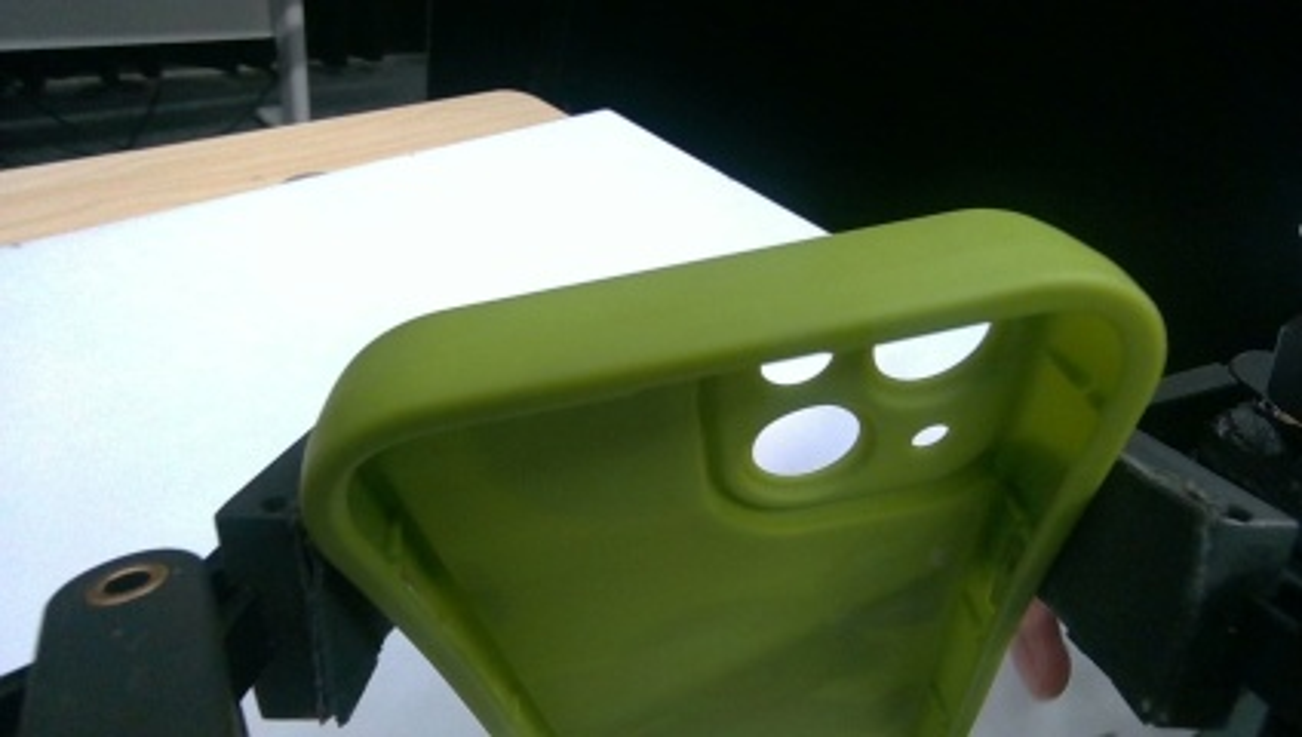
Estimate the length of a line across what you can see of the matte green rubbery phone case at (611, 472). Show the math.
Actual size: about 8.1 cm
Endpoints: (302, 472), (1107, 472)
Size in pixels = 1107 - 302 = 805 px
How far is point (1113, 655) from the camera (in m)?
0.075
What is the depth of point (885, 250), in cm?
6.1
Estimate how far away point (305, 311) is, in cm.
29.1
